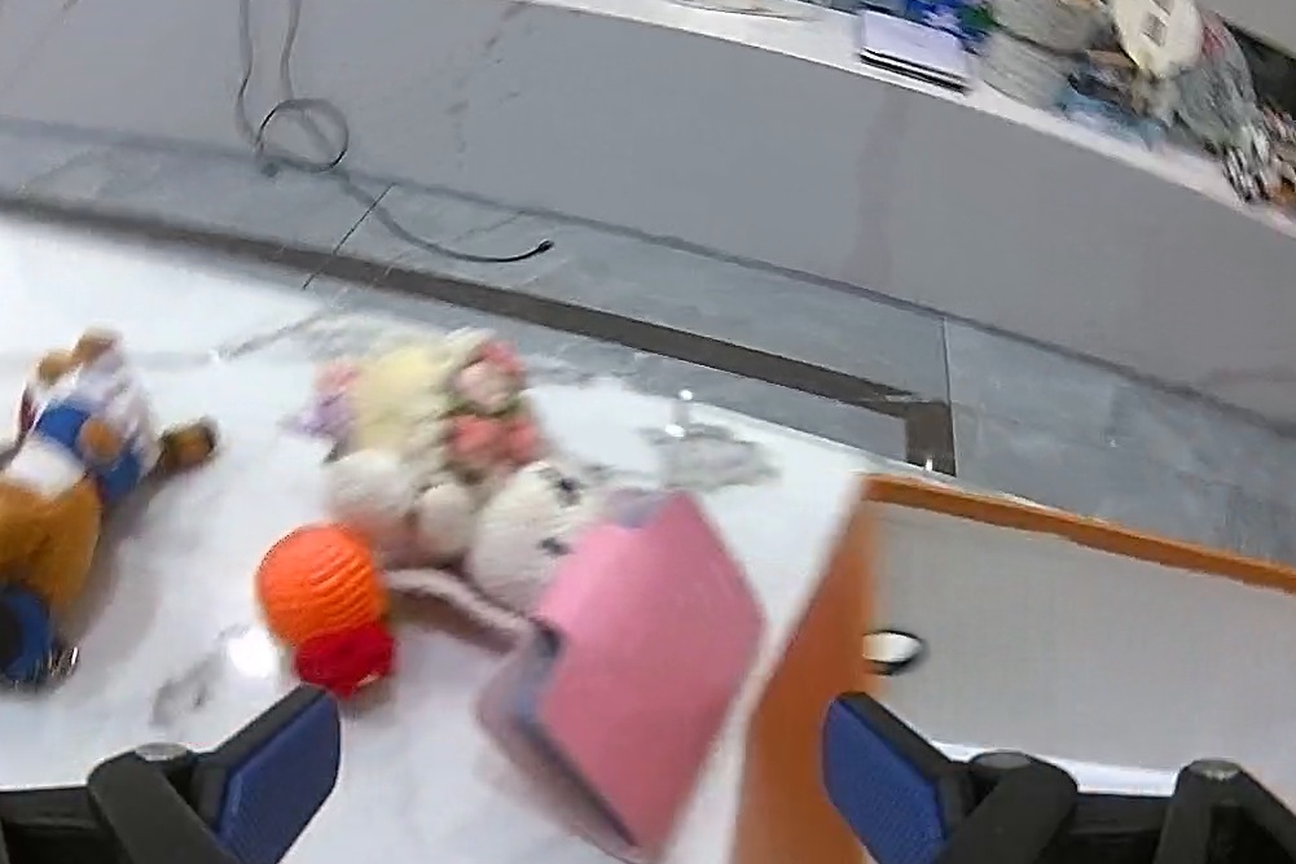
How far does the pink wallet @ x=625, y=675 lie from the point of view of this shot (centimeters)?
27.1 centimeters
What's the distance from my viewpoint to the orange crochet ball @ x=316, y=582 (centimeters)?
28.4 centimeters
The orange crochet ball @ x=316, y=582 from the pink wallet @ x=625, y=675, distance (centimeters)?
9.7 centimeters
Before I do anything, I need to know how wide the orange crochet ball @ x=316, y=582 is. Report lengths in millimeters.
39 millimeters
